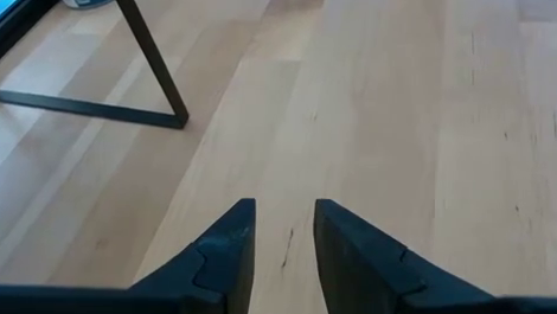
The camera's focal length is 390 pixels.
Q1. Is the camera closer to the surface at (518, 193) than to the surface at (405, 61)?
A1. yes

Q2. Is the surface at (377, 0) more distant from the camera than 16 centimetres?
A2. yes

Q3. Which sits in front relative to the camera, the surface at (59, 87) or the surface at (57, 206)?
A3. the surface at (57, 206)

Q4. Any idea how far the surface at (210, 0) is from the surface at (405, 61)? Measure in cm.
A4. 18.3 centimetres

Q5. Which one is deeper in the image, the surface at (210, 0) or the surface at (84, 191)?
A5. the surface at (210, 0)

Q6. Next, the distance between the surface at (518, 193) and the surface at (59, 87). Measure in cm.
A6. 31.9 centimetres

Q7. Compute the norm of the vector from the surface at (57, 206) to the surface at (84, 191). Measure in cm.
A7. 1.8 centimetres

